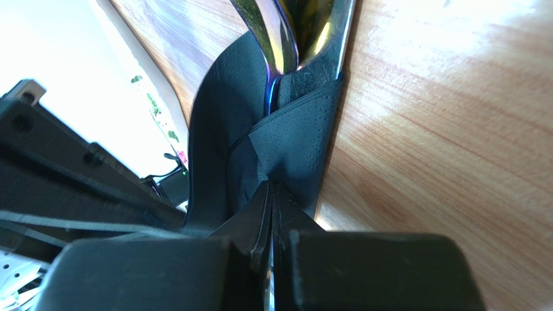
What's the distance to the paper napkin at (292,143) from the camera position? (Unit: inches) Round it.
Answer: 4 in
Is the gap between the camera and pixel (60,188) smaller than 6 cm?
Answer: no
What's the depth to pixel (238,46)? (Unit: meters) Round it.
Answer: 0.11 m
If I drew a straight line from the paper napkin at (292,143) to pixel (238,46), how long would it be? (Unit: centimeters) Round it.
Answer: 4 cm
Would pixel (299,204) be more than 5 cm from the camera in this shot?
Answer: yes
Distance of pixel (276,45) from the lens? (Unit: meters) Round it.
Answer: 0.08 m
